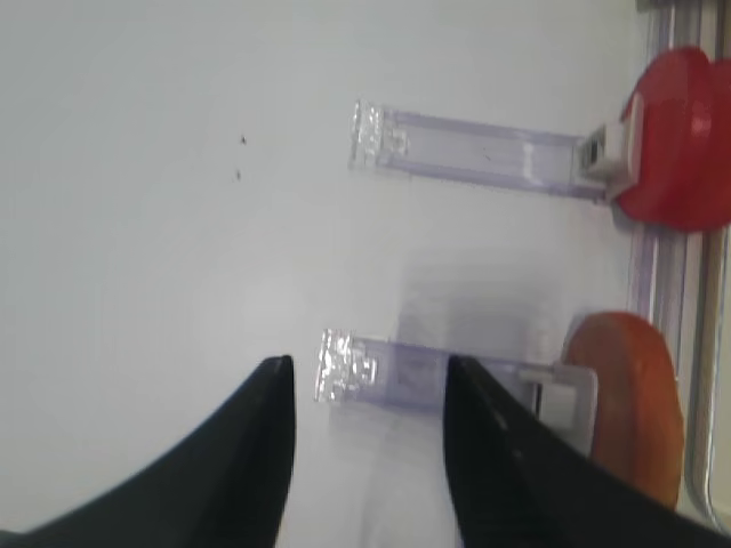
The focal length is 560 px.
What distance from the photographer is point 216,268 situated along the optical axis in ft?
1.029

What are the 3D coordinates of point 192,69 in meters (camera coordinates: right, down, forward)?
(-0.102, -0.105, 0.329)

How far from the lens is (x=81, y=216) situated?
31.8 centimetres

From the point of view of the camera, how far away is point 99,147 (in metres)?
0.323

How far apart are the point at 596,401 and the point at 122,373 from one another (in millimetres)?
241

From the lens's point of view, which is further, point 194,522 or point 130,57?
point 130,57

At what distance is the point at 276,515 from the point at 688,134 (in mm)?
230

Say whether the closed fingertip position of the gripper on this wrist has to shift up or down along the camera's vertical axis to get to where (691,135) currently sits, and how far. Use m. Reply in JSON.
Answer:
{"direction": "up", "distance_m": 0.076}

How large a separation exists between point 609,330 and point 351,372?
5.24 inches

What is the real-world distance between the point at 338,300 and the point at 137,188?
0.131 metres

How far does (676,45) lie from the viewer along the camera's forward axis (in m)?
0.326

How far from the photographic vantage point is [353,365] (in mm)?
306

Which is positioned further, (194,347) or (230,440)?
(194,347)

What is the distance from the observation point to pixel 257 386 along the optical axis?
101 millimetres

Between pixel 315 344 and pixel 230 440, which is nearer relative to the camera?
pixel 230 440

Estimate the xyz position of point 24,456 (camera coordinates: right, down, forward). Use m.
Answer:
(-0.185, 0.112, 0.305)

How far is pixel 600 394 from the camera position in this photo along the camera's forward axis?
243 millimetres

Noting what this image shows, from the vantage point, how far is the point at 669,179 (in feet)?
0.830

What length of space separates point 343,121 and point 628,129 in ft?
0.494

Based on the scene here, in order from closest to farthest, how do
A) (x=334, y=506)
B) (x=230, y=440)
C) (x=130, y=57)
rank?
(x=230, y=440)
(x=334, y=506)
(x=130, y=57)

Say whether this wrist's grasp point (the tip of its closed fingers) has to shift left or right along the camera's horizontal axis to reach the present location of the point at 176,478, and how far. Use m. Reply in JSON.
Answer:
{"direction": "left", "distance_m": 0.026}

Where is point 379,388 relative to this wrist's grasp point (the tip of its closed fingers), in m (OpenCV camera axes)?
(0.006, 0.048, 0.183)

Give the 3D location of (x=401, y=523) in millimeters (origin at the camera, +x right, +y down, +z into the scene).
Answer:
(18, 145, 297)

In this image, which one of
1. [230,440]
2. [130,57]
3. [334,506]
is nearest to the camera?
[230,440]

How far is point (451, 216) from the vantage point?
0.316 metres

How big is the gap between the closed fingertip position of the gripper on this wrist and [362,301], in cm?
18.9

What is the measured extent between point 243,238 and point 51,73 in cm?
15.0
